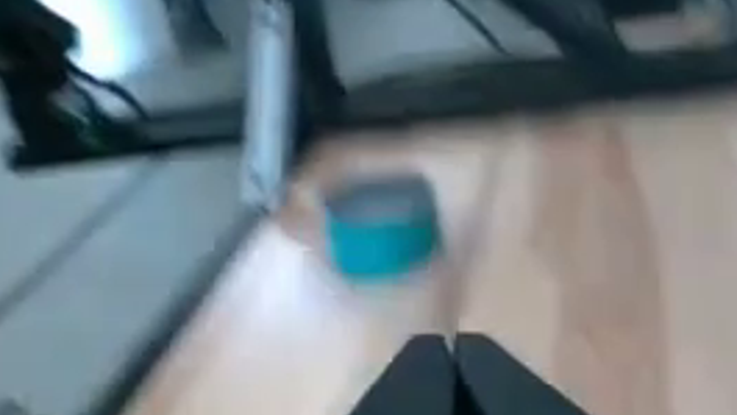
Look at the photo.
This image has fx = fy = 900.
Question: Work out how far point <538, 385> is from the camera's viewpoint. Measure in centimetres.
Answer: I'd say 8.9 centimetres.

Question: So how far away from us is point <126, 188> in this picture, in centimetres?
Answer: Approximately 70.2 centimetres.

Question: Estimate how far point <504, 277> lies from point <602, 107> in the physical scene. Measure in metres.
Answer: They're about 0.222 metres apart.

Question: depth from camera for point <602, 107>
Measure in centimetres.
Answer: Around 62.2 centimetres.

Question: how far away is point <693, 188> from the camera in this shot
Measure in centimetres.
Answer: It's 48.9 centimetres away.

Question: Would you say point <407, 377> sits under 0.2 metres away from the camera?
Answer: Yes.

